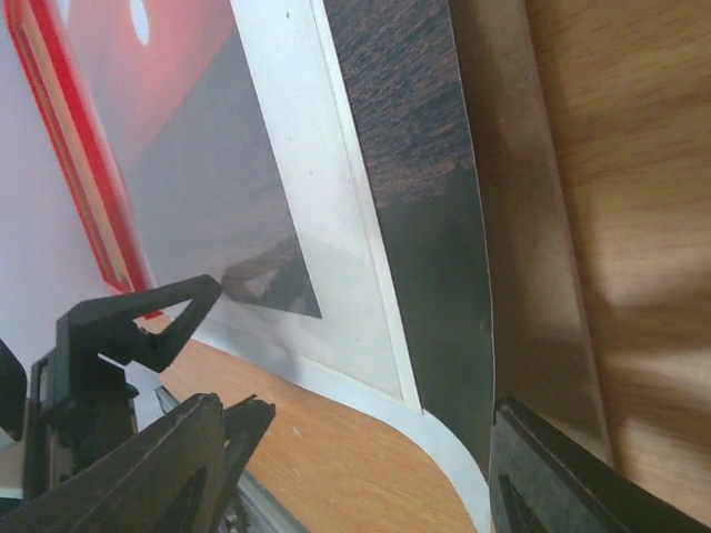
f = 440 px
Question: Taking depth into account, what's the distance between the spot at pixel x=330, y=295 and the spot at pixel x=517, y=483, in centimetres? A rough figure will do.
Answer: 9cm.

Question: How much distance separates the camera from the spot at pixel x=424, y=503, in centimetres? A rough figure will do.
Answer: 17cm.

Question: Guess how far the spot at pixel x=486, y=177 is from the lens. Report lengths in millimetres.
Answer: 90mm.

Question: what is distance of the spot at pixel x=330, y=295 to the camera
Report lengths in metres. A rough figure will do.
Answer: 0.16m.

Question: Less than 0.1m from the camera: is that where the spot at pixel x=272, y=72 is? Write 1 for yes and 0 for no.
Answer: 0

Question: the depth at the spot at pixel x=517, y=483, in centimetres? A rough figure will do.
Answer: 8cm.

